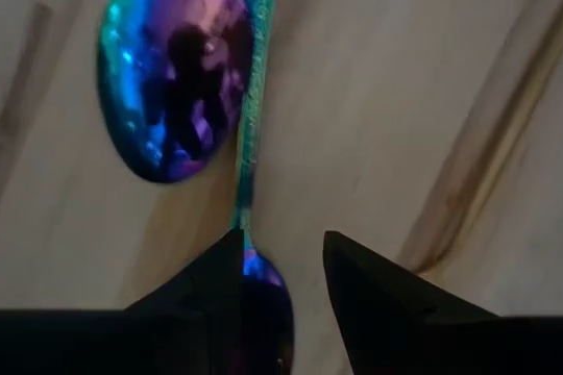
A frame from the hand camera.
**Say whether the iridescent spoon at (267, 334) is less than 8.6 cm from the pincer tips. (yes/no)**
Yes.

